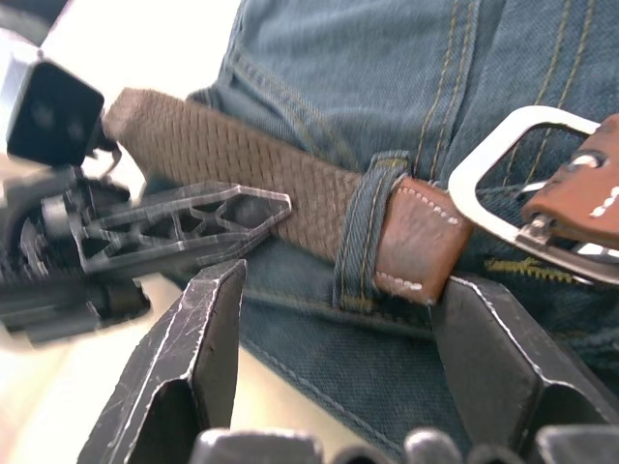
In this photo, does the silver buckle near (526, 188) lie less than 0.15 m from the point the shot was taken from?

Yes.

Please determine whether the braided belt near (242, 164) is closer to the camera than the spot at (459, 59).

No.

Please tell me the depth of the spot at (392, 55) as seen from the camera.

0.149 m.

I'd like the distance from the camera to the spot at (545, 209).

0.077 m.

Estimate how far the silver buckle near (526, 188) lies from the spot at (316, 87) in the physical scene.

0.104 m.

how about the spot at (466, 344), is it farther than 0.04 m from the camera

Yes.

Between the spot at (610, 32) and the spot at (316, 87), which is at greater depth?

The spot at (316, 87).

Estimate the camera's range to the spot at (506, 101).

0.111 m.

